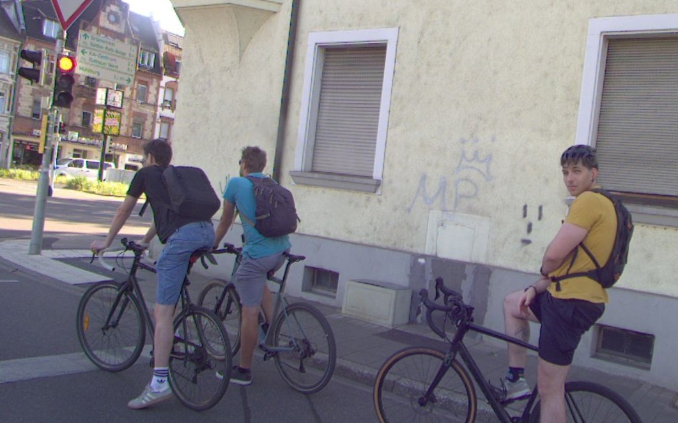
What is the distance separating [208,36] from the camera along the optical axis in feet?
33.4

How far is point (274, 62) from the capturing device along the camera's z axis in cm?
944

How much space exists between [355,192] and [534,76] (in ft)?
9.00

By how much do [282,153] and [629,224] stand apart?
20.7ft

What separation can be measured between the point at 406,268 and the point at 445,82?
2242 mm

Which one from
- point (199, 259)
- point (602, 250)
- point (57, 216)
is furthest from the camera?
point (57, 216)

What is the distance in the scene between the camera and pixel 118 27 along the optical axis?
64.4 meters

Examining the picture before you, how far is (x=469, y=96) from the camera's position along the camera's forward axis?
740 cm

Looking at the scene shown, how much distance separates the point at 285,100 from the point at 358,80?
1.13 metres

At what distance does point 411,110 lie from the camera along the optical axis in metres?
7.90

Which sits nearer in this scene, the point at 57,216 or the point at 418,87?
the point at 418,87

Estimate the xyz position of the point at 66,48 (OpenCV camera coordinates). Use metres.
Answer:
(-24.49, -14.32, 60.92)

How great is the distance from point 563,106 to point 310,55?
12.4ft

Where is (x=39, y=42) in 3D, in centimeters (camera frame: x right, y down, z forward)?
(-2603, -1437, 5939)

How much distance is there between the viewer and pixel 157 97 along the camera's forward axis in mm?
69188

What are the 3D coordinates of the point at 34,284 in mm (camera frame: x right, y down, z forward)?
(-3863, 899, 8654)

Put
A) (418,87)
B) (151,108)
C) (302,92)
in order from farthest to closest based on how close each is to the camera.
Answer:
(151,108) → (302,92) → (418,87)

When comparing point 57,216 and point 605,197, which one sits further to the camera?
point 57,216

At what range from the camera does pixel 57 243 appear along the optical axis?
12557 mm

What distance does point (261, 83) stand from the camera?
960cm

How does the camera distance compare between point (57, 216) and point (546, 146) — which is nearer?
point (546, 146)

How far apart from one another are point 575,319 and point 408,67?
5194mm

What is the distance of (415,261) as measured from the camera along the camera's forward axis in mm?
7663
